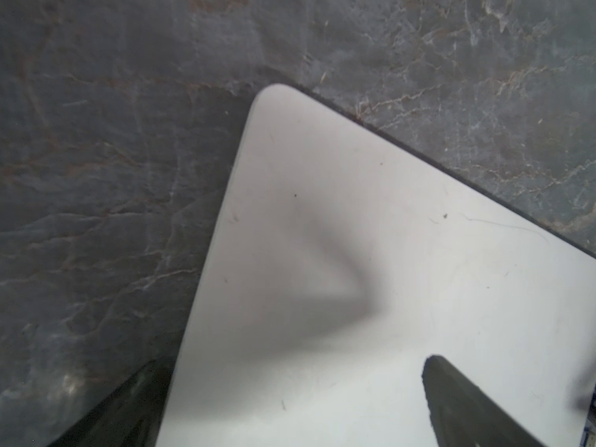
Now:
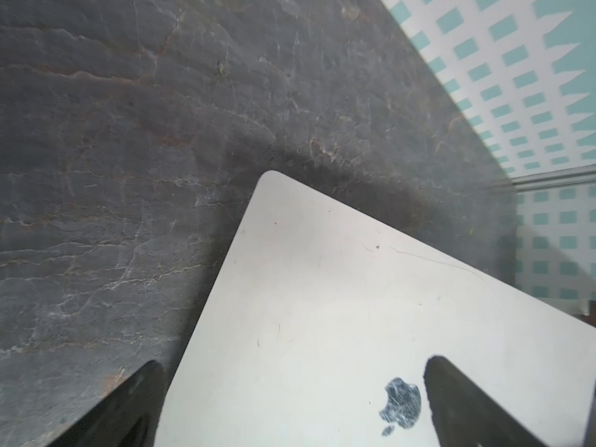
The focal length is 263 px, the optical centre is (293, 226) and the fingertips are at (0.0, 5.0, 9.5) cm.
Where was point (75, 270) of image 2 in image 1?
[78, 263]
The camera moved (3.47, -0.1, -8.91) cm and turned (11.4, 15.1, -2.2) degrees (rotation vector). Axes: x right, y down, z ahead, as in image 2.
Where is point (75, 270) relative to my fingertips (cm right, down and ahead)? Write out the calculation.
Same point in image 1: (78, 263)
Lens distortion: small
Without the rotation = (78, 263) rotated by (-11.4, -15.1, 2.2) degrees = (-97, 328)
Parallax in x = -97 - 75 = -172 px
Pixels from centre = -97 - 293 = -390 px
Depth = (focal length * move right - pixels from centre * move ahead) / parallax = (263 * 3.47 - (-390) * (-8.91)) / (-172) = (912.61 - 3474.9) / (-172) = -2562.29 / (-172) = 14.9 cm
Right of the camera = (x - centre x) * depth / focal length = (75 - 293) * 14.9 / 263 = -12.4 cm
Down from the camera = (y - centre y) * depth / focal length = (270 - 226) * 14.9 / 263 = 2.5 cm
Offset = (right, down, depth) - fingertips = (-12.4, 2.5, 14.9) - (0.0, 5.0, 9.5) = (-12.4, -2.5, 5.4) cm
Would the fingertips close on that exact spot? no
